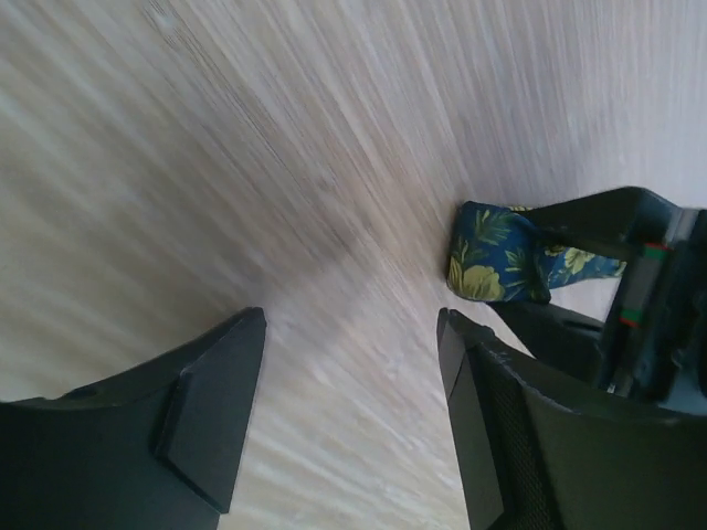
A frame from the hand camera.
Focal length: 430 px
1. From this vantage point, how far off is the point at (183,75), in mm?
Estimated at 114 millimeters.
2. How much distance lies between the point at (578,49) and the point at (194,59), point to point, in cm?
The distance is about 22.5 centimeters.
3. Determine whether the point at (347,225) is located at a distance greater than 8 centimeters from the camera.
Yes
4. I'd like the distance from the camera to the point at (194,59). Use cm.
Depth: 11.5 centimeters.
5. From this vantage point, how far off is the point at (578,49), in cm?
Looks like 24.5 centimeters.
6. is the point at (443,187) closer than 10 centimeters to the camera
No
